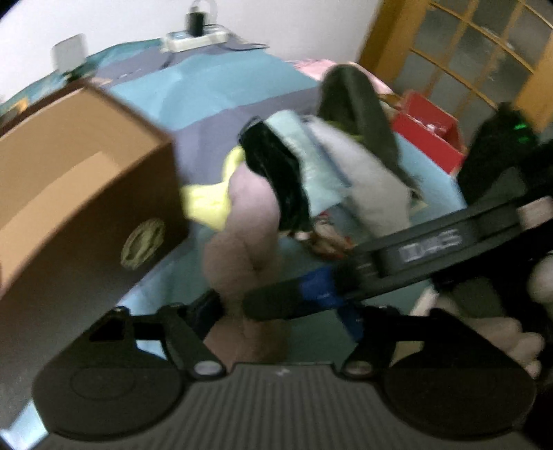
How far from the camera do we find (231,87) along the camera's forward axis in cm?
40.6

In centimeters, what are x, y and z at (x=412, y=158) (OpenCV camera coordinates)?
(22.8, -12.7, 40.6)

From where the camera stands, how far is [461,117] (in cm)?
113.5

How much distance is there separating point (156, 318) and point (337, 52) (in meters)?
1.413

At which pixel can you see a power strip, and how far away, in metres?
(197, 36), 0.487 metres

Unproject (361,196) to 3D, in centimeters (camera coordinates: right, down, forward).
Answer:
(7.9, -3.5, 25.4)

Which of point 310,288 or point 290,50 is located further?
point 290,50

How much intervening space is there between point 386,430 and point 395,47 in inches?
66.80

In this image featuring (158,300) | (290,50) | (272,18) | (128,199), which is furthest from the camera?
(290,50)

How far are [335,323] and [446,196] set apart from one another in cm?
30.7

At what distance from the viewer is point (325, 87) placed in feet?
1.008

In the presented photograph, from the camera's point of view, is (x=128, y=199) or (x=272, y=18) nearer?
(x=128, y=199)

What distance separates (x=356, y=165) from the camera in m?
0.248

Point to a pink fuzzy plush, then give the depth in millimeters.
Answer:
(249, 222), 153 millimeters

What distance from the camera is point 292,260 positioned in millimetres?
241

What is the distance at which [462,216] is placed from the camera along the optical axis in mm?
80

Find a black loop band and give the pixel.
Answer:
[277,173]

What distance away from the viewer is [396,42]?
1.110 m

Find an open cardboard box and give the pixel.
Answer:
(69, 180)

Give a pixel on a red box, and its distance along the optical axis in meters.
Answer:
[429,135], 0.496 meters

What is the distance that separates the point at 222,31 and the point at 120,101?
56.8 centimetres

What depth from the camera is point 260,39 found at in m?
0.739
